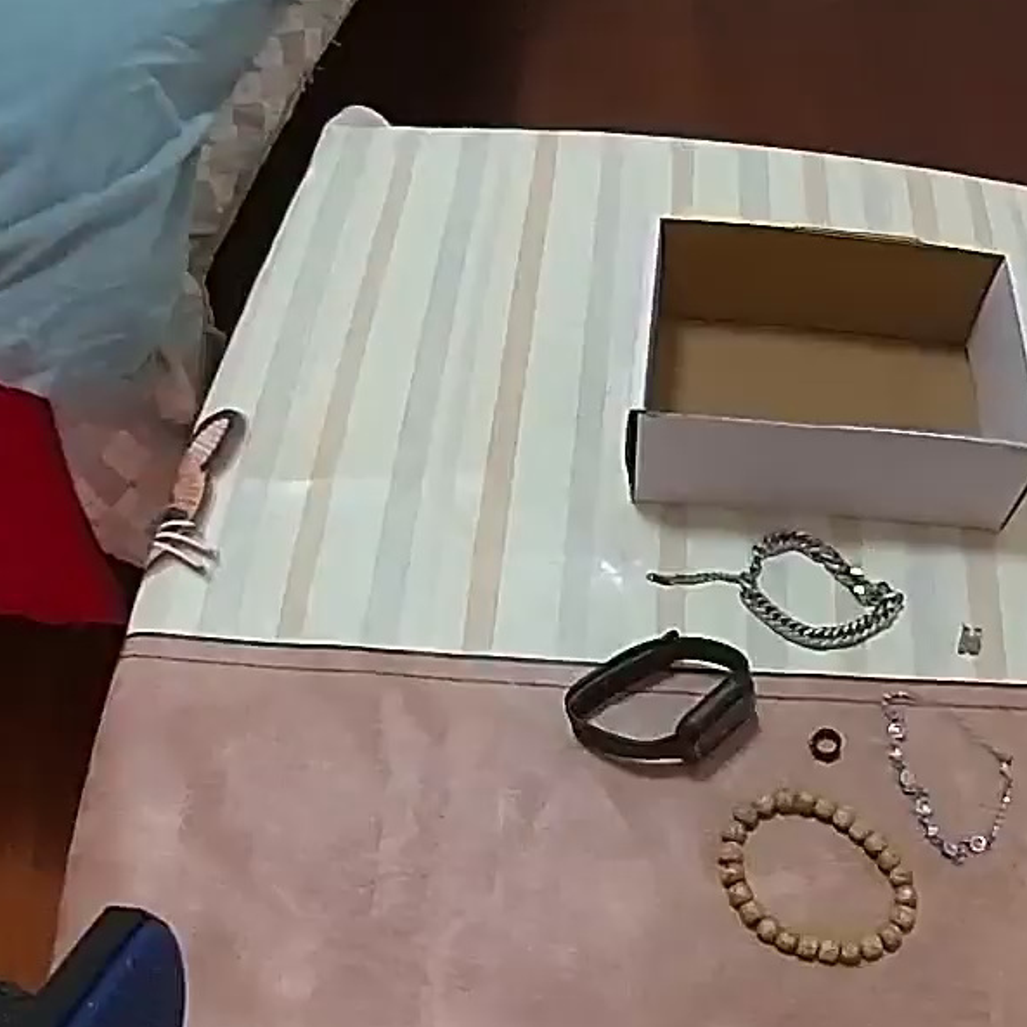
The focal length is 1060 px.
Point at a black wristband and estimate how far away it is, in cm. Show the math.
Location: (705, 731)
Edge pixels: (576, 734), (750, 676)
Size in the image = sqrt((750 - 576)^2 + (734 - 676)^2) = 183 px
Physical size: about 7.5 cm
Distance from the camera = focal length * physical size / size in the image = 1060 * 7.5 / 183 = 43.4 cm
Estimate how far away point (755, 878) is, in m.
0.414
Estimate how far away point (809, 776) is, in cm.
43.4
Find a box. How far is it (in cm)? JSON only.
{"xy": [821, 371], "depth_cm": 52.9}
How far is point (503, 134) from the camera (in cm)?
61.4
